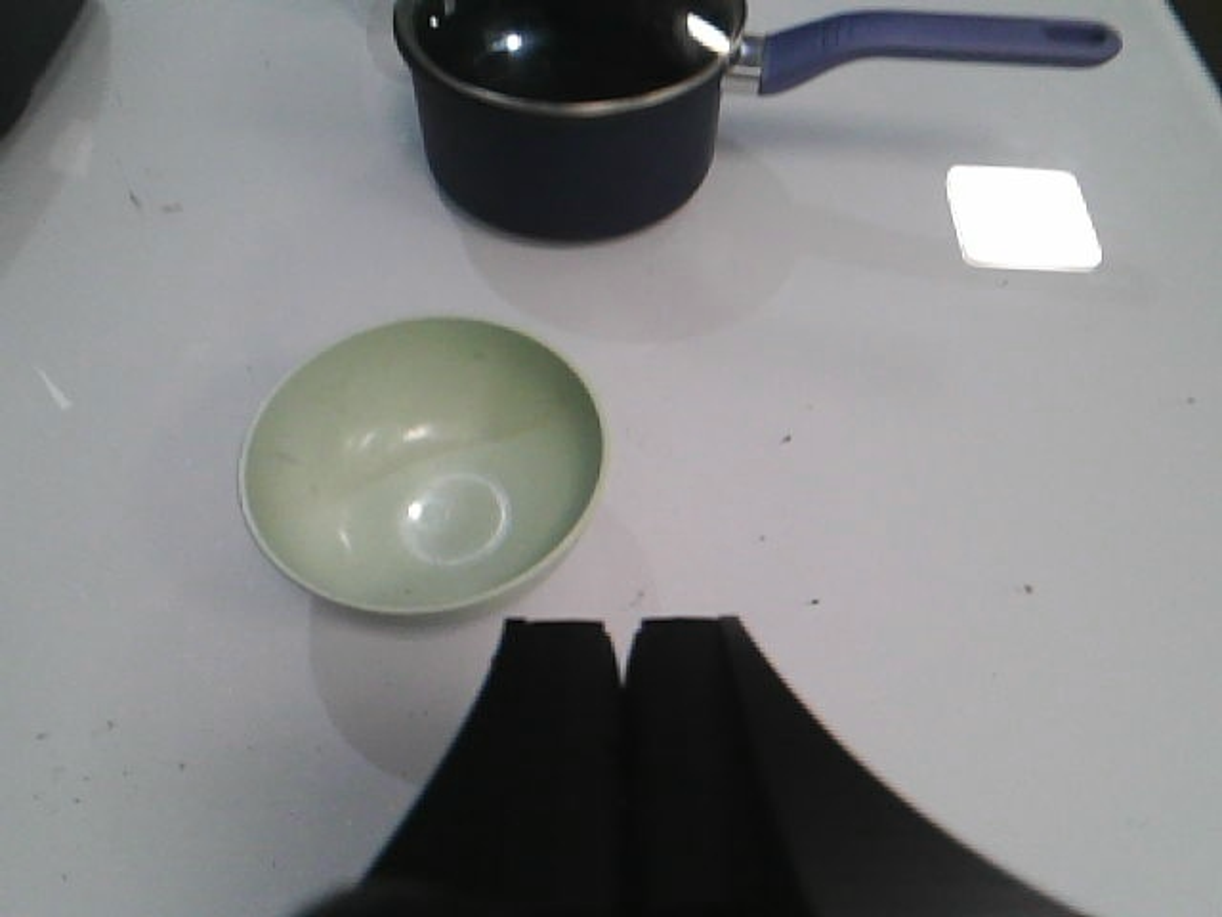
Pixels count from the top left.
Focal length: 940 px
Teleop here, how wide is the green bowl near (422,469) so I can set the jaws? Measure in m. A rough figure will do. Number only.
0.14
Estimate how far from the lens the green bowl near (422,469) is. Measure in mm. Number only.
416
